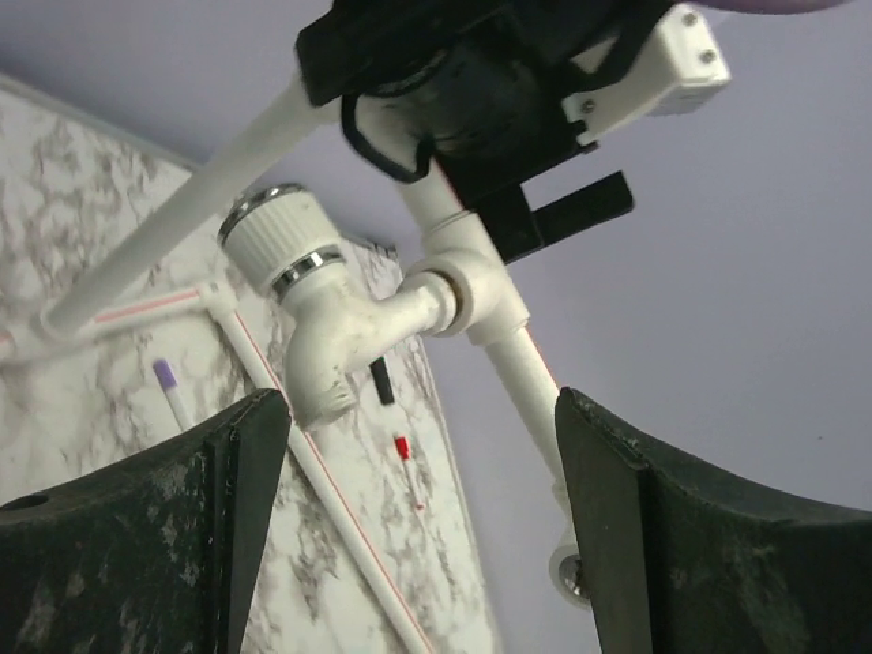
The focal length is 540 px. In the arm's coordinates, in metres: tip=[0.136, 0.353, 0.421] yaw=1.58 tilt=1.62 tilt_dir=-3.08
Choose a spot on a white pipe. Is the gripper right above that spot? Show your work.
White pipe: pixel (289, 119)
Where the gripper would land: left of the picture
Gap right in the picture ≈ -0.044 m, after correcting for the viewing angle (in raw pixels, the point is right of the landing spot)
Gap up in the picture ≈ 0.191 m
Picture right, in the arm's axes = (cos(yaw), sin(yaw)) = (cos(1.58), sin(1.58)) = (-0.009, 1.000)
Picture up, in the arm's axes = (-sin(yaw), cos(yaw)) = (-1.000, -0.009)
Move = gap right × picture right + gap up × picture up = -0.044 × (-0.009, 1.000) + 0.191 × (-1.000, -0.009) = (-0.191, -0.046) m
New position = tip + move = (0.136, 0.353) + (-0.191, -0.046) = (-0.055, 0.307) m
Length of the move = √((-0.191)² + (-0.046)²) = 0.196 m
Lined up (within 0.02 m)? 0.196 ≥ 0.02, so no
